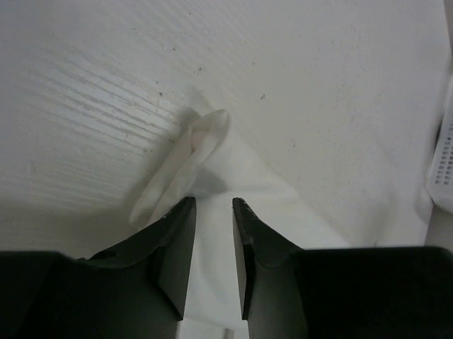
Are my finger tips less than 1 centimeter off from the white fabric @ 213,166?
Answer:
No
